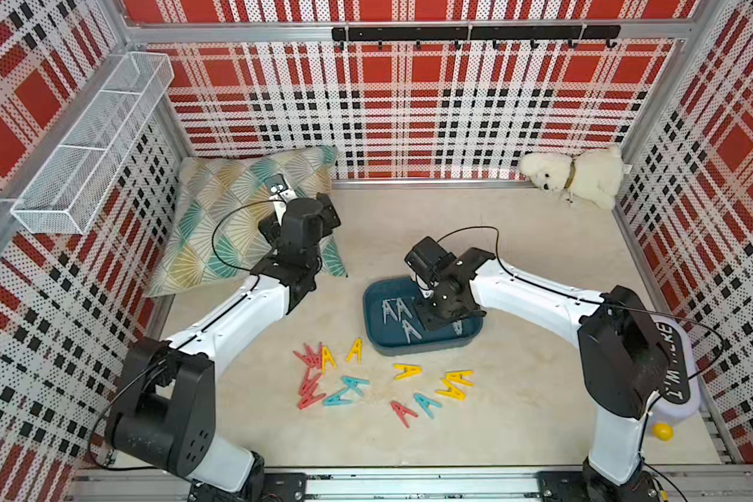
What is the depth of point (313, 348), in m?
0.923
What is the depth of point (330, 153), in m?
1.182
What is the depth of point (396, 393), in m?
0.872
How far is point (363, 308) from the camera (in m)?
0.925
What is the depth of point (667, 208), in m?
1.053
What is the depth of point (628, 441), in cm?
56.8
